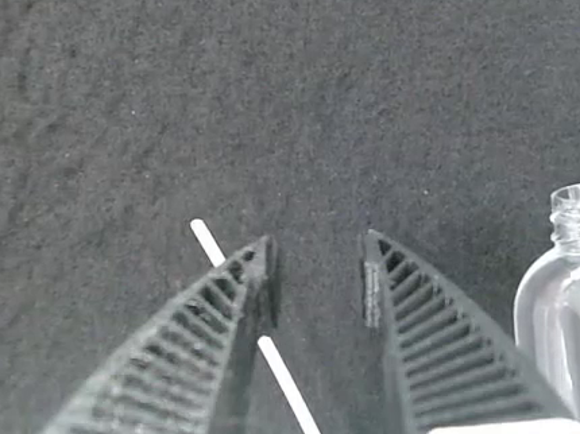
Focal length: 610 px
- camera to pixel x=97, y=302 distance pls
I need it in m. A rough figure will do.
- 0.17 m
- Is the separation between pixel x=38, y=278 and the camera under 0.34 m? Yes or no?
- yes
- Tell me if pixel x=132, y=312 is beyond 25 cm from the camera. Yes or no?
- no
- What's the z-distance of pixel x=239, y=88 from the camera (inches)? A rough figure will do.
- 7 in
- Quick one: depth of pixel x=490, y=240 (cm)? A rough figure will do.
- 17 cm
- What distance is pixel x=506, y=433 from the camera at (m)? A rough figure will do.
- 0.07 m
